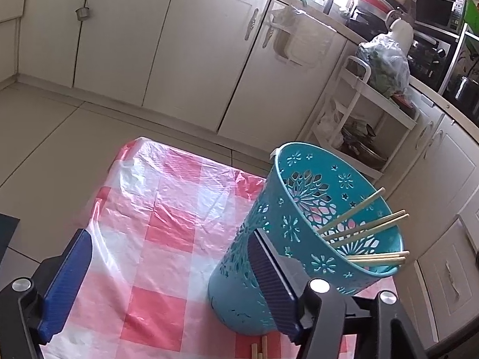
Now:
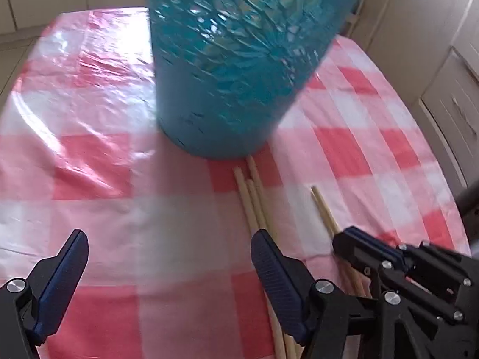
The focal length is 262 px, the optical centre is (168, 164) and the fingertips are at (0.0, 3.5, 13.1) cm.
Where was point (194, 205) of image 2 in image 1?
out of view
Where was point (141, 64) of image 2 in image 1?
[204, 233]
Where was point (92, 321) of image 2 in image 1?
out of view
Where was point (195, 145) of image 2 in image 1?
[232, 324]
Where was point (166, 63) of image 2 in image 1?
[232, 274]
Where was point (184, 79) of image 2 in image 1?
[242, 288]
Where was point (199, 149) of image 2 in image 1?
[234, 327]
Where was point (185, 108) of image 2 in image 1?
[238, 307]
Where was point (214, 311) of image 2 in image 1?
out of view
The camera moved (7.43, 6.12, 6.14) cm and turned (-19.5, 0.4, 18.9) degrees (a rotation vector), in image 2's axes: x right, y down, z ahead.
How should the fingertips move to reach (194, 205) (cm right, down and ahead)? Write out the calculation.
In image 1: out of view, so can't triangulate
Estimated depth ≈ 16.9 cm
Right of the camera = (x − centre x) × depth / focal length = (194 − 168) × 16.9 / 262 = 1.7 cm
Down from the camera = (y − centre y) × depth / focal length = (205 − 164) × 16.9 / 262 = 2.6 cm
From the fingertips = (right, down, depth) − fingertips = (1.7, 2.6, 16.9) − (0.0, 3.5, 13.1) = (1.7, -0.9, 3.8) cm
If I closed now, would that point be between the fingertips? no
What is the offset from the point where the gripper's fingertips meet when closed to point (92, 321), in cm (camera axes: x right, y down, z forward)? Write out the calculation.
In image 1: out of view, so can't triangulate
Estimated depth ≈ 12.2 cm
Right of the camera ≈ -4.2 cm
Down from the camera ≈ 8.7 cm
From the fingertips = (right, down, depth) − fingertips = (-4.2, 8.7, 12.2) − (0.0, 3.5, 13.1) = (-4.2, 5.2, -0.9) cm
If I closed now, would that point be between the fingertips? no
